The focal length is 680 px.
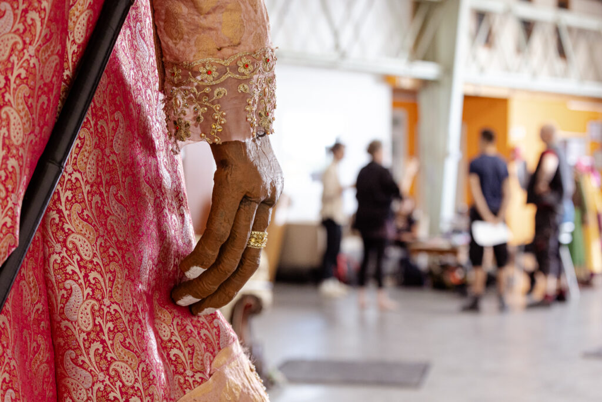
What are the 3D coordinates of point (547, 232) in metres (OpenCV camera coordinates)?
(2.38, 0.31, 6.56)

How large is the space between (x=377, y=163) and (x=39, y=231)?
6.08m

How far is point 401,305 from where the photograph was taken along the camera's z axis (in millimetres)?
6844

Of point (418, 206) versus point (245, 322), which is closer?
point (245, 322)

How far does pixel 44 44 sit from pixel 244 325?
3.03m

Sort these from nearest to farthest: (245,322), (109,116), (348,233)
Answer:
(109,116), (245,322), (348,233)

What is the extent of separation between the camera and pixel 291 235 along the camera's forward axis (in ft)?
29.1

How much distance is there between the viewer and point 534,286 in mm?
7250

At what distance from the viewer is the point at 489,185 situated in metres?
6.30

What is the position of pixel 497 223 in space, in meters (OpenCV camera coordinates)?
(1.82, 0.21, 6.29)

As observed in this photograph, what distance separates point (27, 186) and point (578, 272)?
8188mm

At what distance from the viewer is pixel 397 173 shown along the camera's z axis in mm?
14773

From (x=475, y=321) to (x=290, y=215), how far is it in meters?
5.18

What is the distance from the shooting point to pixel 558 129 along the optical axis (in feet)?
48.6

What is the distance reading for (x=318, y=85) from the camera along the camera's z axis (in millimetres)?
10688

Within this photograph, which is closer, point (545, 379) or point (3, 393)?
point (3, 393)

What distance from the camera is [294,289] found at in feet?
26.9

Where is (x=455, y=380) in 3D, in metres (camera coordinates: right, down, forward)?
(0.89, 1.03, 3.91)

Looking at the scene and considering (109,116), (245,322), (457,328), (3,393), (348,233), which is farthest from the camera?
(348,233)

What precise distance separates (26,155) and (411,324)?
5.38 metres

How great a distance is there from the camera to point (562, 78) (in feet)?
45.2

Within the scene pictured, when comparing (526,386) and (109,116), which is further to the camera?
(526,386)

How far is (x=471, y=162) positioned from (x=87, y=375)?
6.06 m
